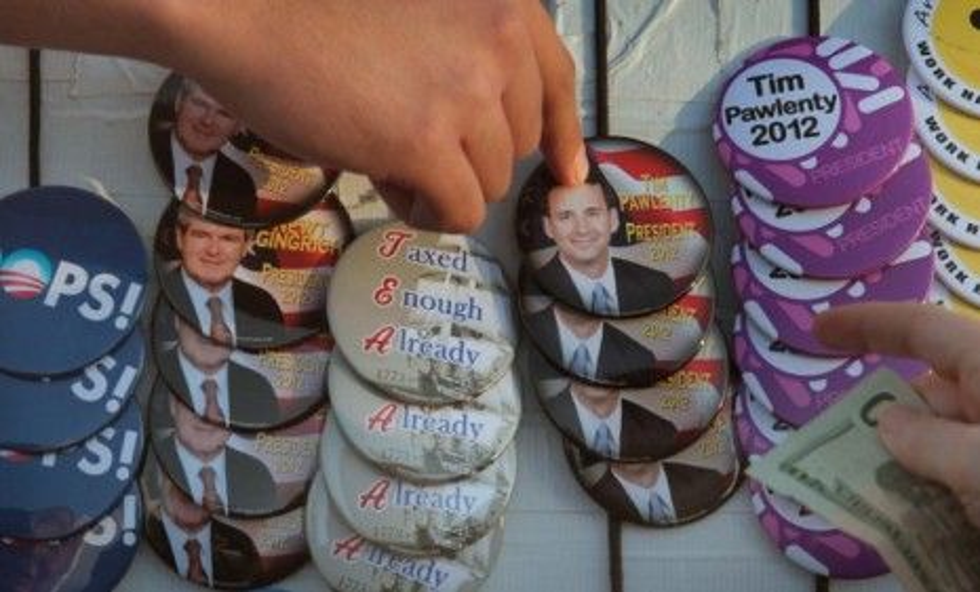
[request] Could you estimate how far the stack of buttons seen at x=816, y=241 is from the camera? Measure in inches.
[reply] 25.0
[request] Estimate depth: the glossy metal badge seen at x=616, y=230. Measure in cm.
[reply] 63.7
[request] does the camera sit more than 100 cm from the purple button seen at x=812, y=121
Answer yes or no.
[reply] no
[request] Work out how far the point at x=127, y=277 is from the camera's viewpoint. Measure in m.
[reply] 0.629
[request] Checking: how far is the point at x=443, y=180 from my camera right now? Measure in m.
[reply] 0.469
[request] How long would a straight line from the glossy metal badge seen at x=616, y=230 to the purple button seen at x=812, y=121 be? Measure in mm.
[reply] 66
